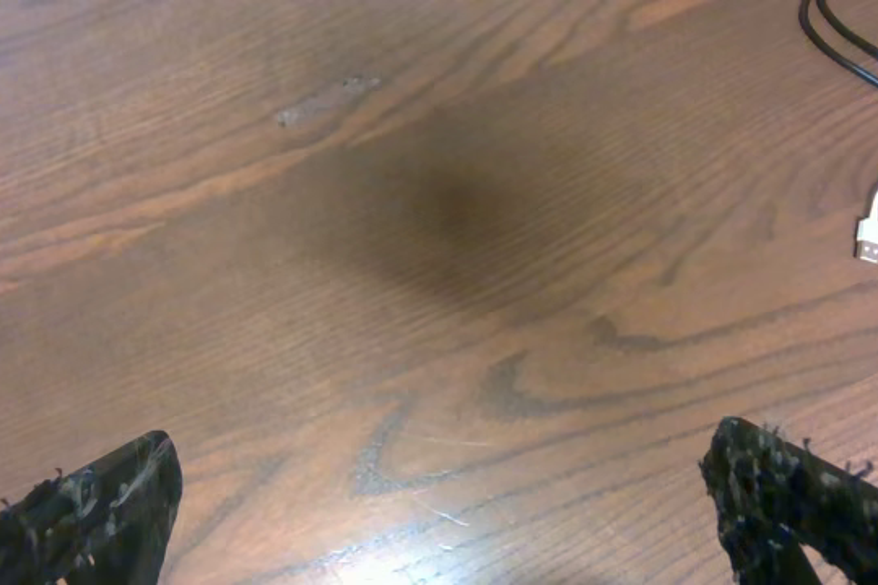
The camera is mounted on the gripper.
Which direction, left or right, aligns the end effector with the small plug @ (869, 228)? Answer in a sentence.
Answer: Horizontally, the small plug @ (869, 228) is offset from the gripper to the right.
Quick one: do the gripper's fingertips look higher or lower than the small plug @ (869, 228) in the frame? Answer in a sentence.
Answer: In the frame, the gripper's fingertips appear lower than the small plug @ (869, 228).
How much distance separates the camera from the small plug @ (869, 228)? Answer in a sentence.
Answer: Relative to the camera, the small plug @ (869, 228) sits at a depth of 32.9 centimetres.
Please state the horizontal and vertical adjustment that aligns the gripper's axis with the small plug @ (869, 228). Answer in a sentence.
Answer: To line the gripper up with the small plug @ (869, 228) in its own frame, it should move 27.5 centimetres right and 3.0 centimetres down.
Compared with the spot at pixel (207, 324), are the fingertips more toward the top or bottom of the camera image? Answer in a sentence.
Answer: The fingertips are closer to the bottom edge than the spot at pixel (207, 324).
